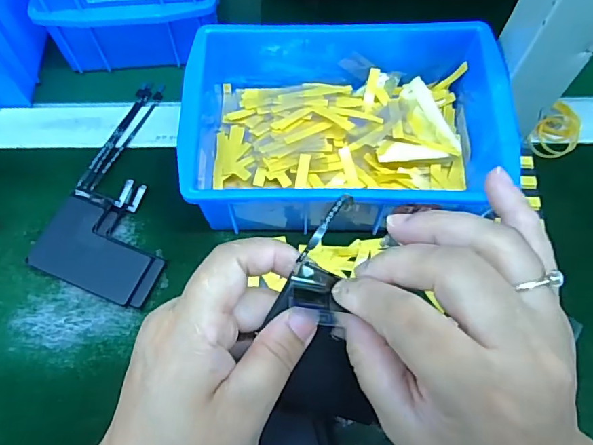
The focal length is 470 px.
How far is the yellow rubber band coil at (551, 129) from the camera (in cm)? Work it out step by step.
Endpoints: (576, 112), (537, 156)
True size ≈ 4.4 cm
Size in the image = √((576 − 537)² + (156 − 112)²) = 59 px
Distance = focal length × true size / size in the image = 470 × 4.4 / 59 = 35.1 cm
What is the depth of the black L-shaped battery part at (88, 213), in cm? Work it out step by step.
Endpoints: (160, 92), (41, 273)
True size ≈ 15.5 cm
Size in the image = √((160 − 41)² + (273 − 92)²) = 217 px
Distance = focal length × true size / size in the image = 470 × 15.5 / 217 = 33.6 cm
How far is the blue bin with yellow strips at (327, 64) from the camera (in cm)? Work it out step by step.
Endpoints: (178, 130), (519, 126)
True size ≈ 23.4 cm
Size in the image = √((519 − 178)² + (130 − 126)²) = 341 px
Distance = focal length × true size / size in the image = 470 × 23.4 / 341 = 32.3 cm
